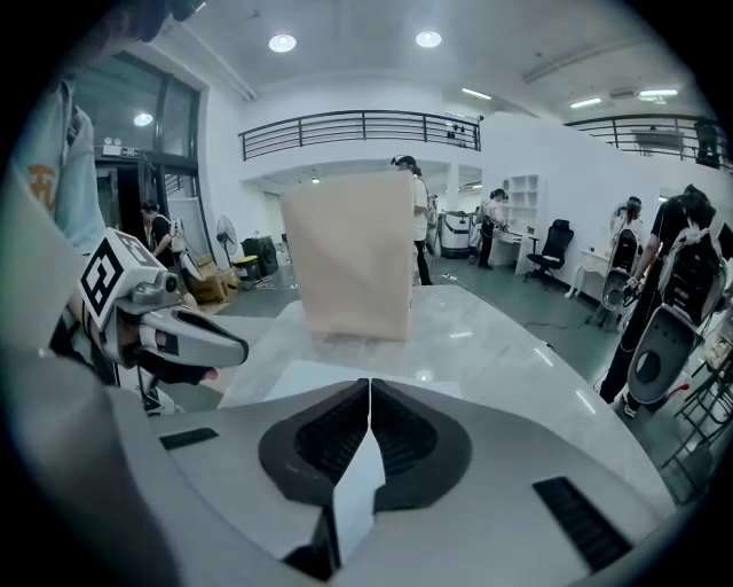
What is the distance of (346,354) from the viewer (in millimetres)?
335

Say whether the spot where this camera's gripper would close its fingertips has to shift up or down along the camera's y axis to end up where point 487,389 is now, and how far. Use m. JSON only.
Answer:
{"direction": "down", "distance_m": 0.099}

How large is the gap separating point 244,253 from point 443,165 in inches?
199.40

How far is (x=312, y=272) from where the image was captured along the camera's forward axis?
336 millimetres

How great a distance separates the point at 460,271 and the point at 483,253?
66.7 cm

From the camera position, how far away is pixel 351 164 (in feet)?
11.458

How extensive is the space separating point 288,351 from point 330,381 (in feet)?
0.433

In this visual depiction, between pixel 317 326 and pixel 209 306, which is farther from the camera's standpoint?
pixel 209 306

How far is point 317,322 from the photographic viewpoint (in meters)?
0.394

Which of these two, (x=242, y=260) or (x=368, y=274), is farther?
(x=242, y=260)

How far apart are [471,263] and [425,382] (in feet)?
11.945

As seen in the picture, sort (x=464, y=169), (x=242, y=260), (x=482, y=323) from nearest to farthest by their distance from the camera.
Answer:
(x=482, y=323)
(x=242, y=260)
(x=464, y=169)

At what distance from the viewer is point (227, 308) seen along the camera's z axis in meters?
2.063

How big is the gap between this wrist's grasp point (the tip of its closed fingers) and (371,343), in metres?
0.258

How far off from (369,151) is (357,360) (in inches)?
173.23

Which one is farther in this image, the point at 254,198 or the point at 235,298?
the point at 254,198

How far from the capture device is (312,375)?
11.30 inches

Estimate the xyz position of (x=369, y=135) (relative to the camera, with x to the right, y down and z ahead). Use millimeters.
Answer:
(-23, -3674, 3122)

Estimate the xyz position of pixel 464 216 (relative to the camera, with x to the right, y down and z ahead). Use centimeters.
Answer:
(200.3, -170.4, 322.6)

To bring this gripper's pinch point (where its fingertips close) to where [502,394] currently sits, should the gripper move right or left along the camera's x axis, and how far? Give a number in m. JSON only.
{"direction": "right", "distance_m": 0.219}

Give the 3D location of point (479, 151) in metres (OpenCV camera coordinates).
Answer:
(2.742, -3.632, 3.159)

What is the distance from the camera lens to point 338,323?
0.380m

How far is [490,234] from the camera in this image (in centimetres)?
275.2

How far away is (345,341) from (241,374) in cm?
22.9

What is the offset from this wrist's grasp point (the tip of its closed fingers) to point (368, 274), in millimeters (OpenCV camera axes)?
(3, -92, 206)

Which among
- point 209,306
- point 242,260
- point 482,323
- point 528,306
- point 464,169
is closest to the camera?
point 482,323

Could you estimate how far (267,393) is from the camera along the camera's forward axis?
0.246m
